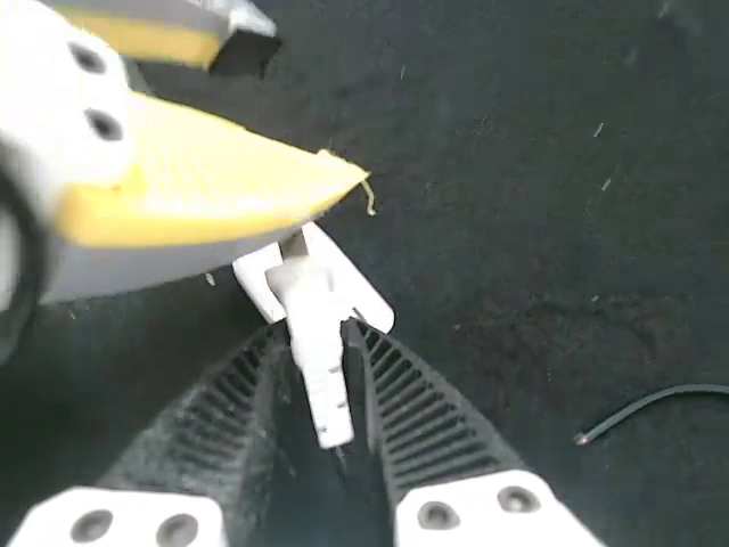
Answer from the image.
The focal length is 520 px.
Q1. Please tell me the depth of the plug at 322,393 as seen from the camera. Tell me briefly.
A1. The depth of the plug at 322,393 is 4in.

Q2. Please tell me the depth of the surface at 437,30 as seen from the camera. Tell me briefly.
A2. The depth of the surface at 437,30 is 8in.

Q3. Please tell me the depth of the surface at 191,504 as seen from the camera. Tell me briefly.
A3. The depth of the surface at 191,504 is 3in.

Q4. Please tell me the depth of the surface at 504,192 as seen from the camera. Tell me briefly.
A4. The depth of the surface at 504,192 is 8in.

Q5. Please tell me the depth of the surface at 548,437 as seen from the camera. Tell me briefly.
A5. The depth of the surface at 548,437 is 7in.

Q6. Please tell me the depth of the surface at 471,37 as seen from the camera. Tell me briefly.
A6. The depth of the surface at 471,37 is 8in.

